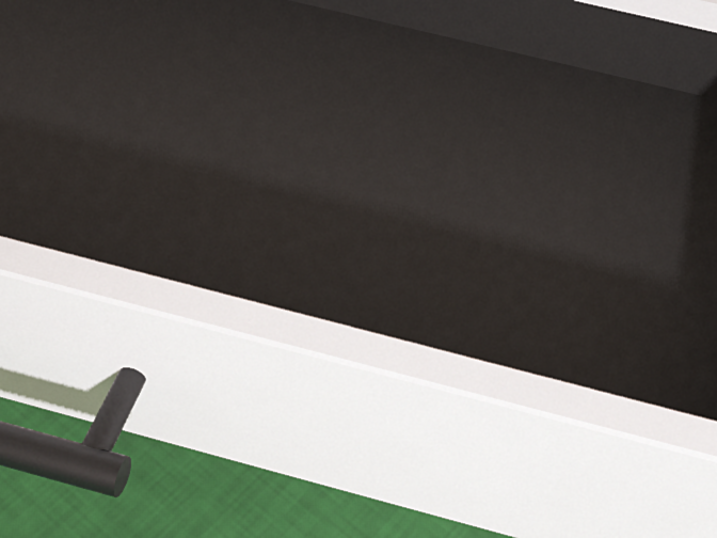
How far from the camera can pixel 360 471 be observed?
307 millimetres

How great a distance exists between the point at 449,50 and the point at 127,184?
5.88 inches

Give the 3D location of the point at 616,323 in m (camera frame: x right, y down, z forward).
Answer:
(0.089, 0.019, 0.362)

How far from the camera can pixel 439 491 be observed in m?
0.304

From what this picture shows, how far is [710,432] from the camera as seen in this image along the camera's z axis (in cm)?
26.0

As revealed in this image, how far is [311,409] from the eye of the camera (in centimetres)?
28.9

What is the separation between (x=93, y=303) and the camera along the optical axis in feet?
0.913

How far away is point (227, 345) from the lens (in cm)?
27.6

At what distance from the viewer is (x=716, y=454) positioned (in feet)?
0.841

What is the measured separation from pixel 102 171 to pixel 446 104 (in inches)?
5.40

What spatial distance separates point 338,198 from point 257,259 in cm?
4.2

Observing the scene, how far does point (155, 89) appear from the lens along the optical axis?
0.423m

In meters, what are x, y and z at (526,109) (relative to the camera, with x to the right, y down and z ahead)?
(0.068, -0.065, 0.429)

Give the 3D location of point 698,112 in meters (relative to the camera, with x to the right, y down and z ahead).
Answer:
(0.140, -0.065, 0.434)

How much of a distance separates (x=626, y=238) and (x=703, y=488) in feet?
0.457

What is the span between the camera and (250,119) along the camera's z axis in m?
0.416
